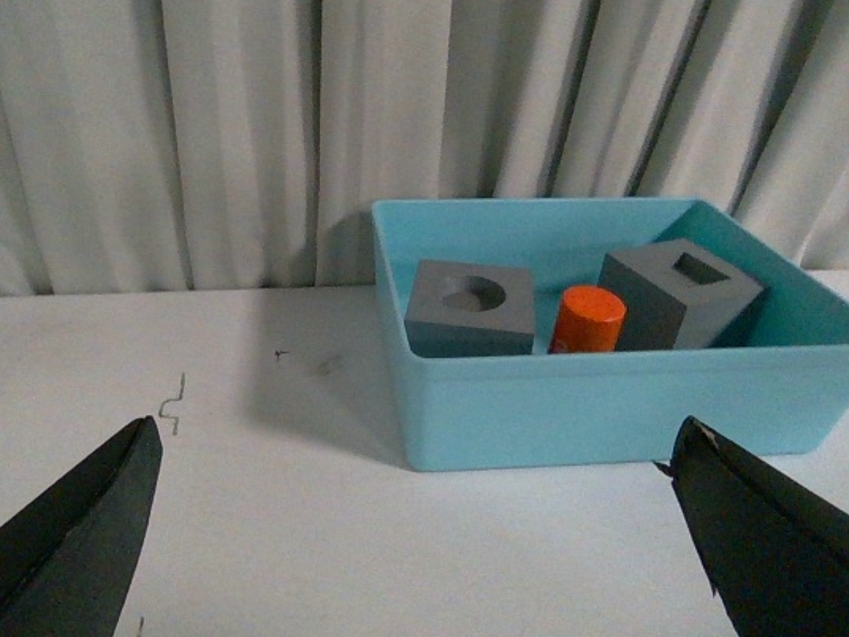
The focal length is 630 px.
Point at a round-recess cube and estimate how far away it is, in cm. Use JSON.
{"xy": [474, 309], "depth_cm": 47.3}
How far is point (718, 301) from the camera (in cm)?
47.4
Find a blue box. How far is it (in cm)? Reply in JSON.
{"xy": [583, 406], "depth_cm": 40.4}
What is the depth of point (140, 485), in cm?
9.2
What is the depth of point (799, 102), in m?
0.57
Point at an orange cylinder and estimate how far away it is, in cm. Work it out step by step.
Location: (586, 319)
Opposite edges: (557, 315), (622, 330)
Apparent span = √((622 - 557)² + (330 - 315)²) = 67 px
True span ≈ 4.6 cm
Distance = focal length · true span / apparent span = 630 · 4.6 / 67 = 43.3 cm
